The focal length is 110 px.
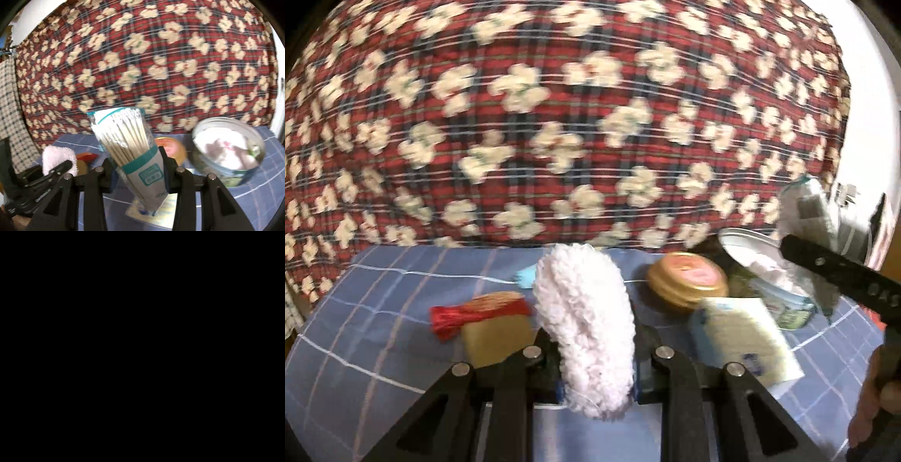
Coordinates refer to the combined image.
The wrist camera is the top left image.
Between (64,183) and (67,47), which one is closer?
(64,183)

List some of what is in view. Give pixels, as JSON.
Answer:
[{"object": "open round tin", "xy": [229, 176]}]

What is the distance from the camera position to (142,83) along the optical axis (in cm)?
32.9

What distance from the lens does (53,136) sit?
1.938ft

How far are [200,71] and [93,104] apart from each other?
402mm

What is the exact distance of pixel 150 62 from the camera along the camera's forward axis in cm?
29.1

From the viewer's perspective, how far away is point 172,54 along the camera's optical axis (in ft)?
0.89

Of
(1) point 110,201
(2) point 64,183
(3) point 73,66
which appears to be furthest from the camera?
(3) point 73,66

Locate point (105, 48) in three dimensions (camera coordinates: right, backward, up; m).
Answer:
(-0.108, -0.281, 0.233)

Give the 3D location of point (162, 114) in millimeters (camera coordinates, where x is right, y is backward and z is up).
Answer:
(83, -381, 24)

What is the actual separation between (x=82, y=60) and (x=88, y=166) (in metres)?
0.36

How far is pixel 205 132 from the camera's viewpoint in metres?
0.35

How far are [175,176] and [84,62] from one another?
413 mm

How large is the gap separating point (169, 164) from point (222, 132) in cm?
38.4

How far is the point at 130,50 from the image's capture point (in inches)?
10.93

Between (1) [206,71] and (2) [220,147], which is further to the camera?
(1) [206,71]

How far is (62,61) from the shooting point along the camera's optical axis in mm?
312

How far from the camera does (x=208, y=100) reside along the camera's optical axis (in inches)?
13.03
